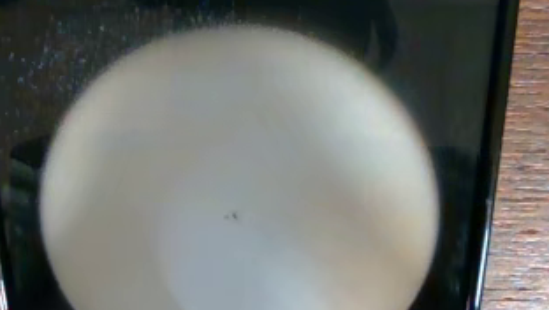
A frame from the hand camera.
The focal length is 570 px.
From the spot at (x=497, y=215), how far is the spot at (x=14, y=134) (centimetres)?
About 7.1 cm
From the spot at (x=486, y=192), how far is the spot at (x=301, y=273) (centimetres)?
About 2.8 cm
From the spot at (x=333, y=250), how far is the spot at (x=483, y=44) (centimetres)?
About 3.3 cm
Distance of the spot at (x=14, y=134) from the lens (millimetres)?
About 73 mm
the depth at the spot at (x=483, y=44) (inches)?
About 2.9 in
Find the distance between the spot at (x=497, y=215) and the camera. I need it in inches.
About 3.5 in
